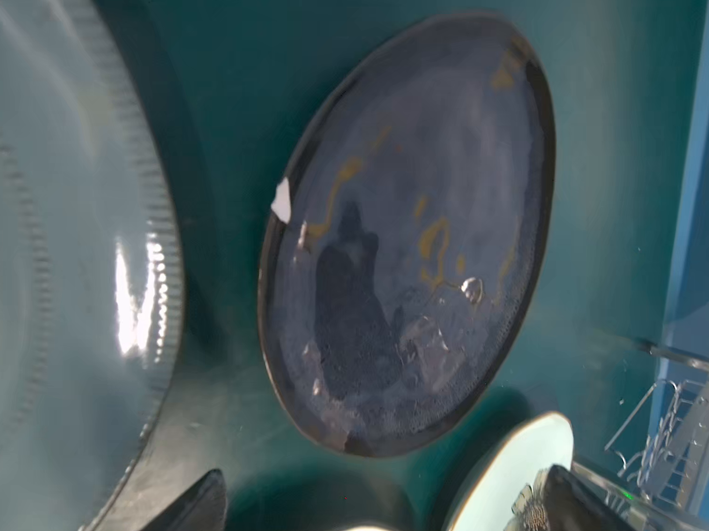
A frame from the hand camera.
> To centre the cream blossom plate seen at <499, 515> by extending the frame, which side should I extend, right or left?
right
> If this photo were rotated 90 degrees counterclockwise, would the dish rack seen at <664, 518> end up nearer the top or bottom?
top
